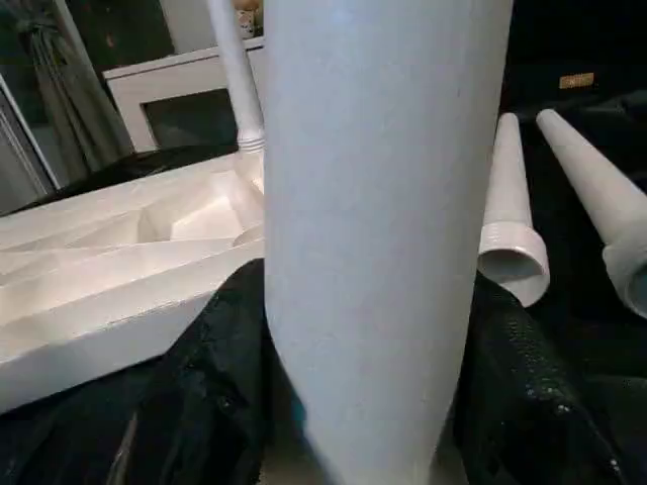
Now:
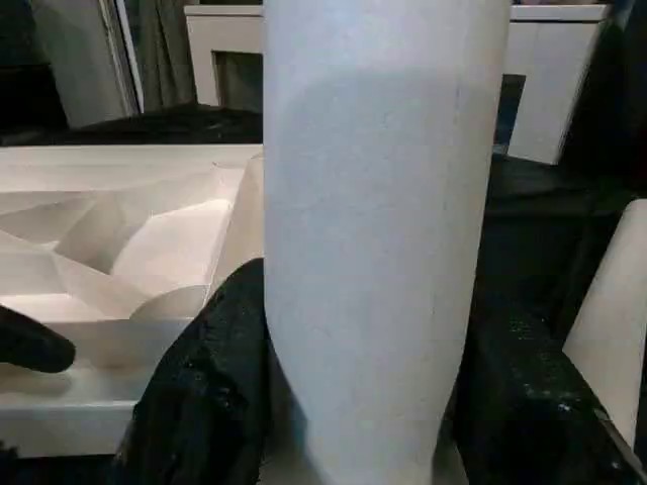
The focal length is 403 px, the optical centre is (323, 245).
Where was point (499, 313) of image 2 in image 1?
on the gripper
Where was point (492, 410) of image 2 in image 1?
on the gripper
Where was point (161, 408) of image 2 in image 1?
on the gripper
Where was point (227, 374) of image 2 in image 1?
on the gripper
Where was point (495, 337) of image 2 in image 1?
on the gripper
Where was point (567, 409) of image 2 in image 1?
on the gripper
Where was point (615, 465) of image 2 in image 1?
on the gripper
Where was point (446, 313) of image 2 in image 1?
on the gripper
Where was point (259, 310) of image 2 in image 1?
on the gripper
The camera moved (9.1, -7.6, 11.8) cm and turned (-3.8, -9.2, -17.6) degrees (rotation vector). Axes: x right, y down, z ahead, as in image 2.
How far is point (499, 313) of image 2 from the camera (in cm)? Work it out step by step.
Same point in image 1: it moves with the camera, so can't triangulate
Estimated depth ≈ 7.9 cm
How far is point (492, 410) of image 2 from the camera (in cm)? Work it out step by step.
Same point in image 1: it moves with the camera, so can't triangulate
Estimated depth ≈ 6.7 cm
